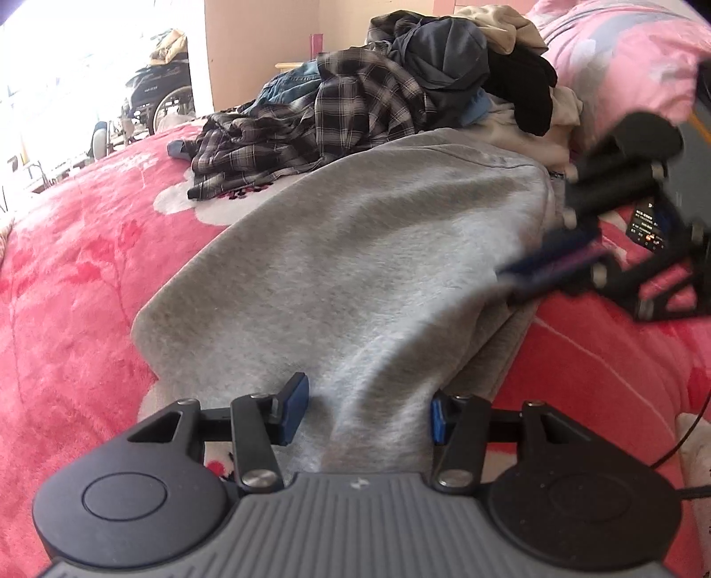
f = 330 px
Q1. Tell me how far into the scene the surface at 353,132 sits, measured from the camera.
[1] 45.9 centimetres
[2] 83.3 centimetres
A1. [1] 45.9 centimetres

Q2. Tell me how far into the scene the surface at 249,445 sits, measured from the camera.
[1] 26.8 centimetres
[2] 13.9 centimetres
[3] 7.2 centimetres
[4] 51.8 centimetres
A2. [3] 7.2 centimetres

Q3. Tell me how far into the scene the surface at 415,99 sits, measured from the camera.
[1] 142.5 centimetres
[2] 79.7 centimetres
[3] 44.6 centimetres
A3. [3] 44.6 centimetres

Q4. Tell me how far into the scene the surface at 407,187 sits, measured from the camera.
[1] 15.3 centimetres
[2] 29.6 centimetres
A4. [2] 29.6 centimetres

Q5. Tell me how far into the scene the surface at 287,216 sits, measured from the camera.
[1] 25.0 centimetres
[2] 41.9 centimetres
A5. [1] 25.0 centimetres

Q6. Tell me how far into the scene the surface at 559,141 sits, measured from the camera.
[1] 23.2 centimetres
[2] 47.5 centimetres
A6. [2] 47.5 centimetres

